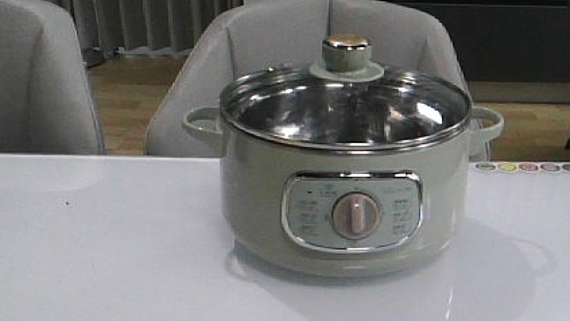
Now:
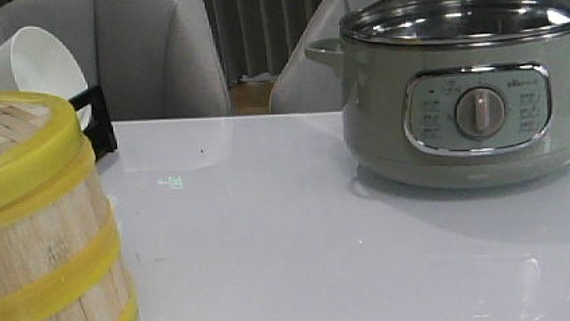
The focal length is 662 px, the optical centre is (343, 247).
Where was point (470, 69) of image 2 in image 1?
[348, 174]
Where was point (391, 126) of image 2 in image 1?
[269, 216]
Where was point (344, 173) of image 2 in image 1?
[221, 243]
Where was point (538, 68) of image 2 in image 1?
[411, 176]
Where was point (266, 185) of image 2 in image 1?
[138, 256]
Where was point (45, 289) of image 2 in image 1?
out of view
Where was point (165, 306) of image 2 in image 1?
out of view
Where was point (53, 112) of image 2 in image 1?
out of view
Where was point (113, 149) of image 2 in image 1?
out of view
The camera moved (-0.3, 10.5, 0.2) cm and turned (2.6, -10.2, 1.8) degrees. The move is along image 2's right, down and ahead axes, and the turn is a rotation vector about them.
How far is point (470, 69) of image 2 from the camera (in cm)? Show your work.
Same point in image 1: (348, 174)
Lens distortion: small
Without the rotation = (348, 174) rotated by (-2.6, 10.2, -1.8) degrees = (465, 201)
Shift in y = 201 - 69 = 132 px
Pixels from centre = 201 - 247 = -46 px
Depth = (focal length × move down - pixels from centre × move ahead) / shift = (662 × 10.5 - (-46) × 0.2) / 132 = (6951 - (-9.2)) / 132 = 6960.2 / 132 = 52.7 cm
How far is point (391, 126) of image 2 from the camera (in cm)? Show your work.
Same point in image 1: (269, 216)
Lens distortion: small
Without the rotation = (269, 216) rotated by (-2.6, 10.2, -1.8) degrees = (387, 247)
Shift in y = 247 - 126 = 121 px
Pixels from centre = 247 - 247 = 0 px
Depth = (focal length × move down - pixels from centre × move ahead) / shift = (662 × 10.5 - 0 × 0.2) / 121 = (6951 - 0) / 121 = 6951 / 121 = 57.4 cm
